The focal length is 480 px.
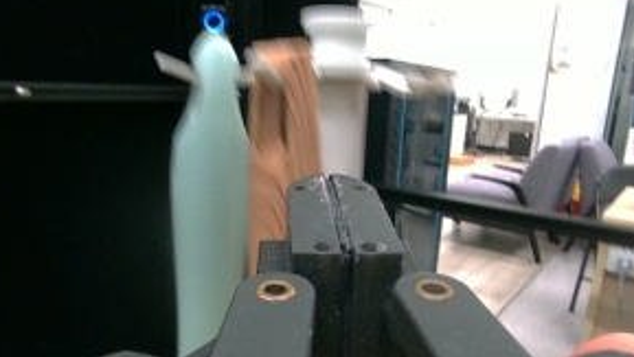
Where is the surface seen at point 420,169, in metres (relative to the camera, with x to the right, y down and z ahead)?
(0.392, -0.032, 1.849)

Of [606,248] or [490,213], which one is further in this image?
[606,248]

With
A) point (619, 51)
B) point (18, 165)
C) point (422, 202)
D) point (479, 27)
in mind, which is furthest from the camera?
point (479, 27)

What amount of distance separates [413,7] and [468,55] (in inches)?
29.67

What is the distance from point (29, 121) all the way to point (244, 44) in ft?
1.976

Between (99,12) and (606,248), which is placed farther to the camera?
(606,248)

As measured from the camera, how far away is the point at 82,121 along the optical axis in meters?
1.095

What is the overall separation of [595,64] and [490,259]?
2.558 m

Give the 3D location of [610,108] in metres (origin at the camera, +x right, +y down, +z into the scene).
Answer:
(2.683, -0.637, 4.475)

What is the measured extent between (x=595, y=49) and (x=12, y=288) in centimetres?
498.8

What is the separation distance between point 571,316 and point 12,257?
7.967 ft

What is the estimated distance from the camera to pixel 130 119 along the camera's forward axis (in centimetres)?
118.8

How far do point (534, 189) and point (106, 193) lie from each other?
269.7 centimetres

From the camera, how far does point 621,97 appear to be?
4.433 m

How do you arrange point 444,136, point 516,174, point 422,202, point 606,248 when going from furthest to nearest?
point 516,174 → point 444,136 → point 606,248 → point 422,202

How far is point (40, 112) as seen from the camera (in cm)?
102.0

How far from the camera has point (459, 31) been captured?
16.530 feet

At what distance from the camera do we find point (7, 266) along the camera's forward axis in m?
1.015

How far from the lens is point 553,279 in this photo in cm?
284.1

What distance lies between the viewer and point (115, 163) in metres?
1.176

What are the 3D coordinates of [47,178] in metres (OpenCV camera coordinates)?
(-0.611, 0.000, 1.053)

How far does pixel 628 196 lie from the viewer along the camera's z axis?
5.327ft

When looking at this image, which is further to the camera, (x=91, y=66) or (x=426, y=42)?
(x=426, y=42)
